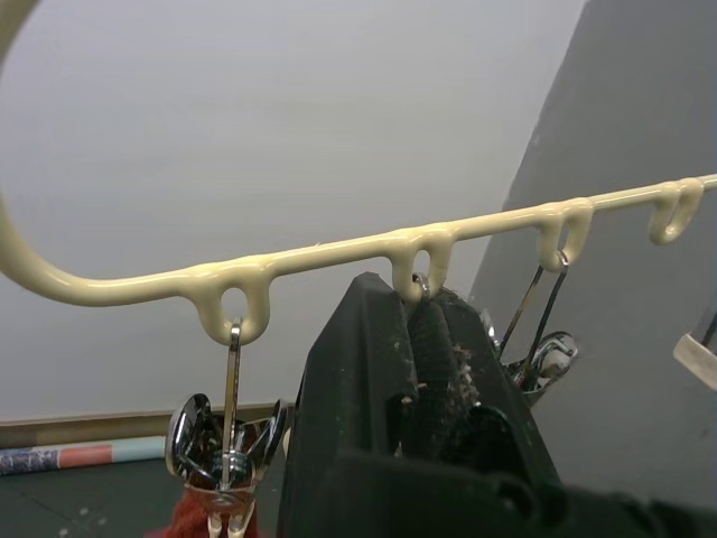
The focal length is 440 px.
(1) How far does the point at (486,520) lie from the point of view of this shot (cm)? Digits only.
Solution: 5
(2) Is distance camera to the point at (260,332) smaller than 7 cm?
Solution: No
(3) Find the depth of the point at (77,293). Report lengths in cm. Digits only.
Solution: 8
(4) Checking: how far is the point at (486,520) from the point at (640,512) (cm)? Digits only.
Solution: 2
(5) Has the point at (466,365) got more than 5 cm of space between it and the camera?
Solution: Yes
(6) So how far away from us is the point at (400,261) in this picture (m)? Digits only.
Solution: 0.09
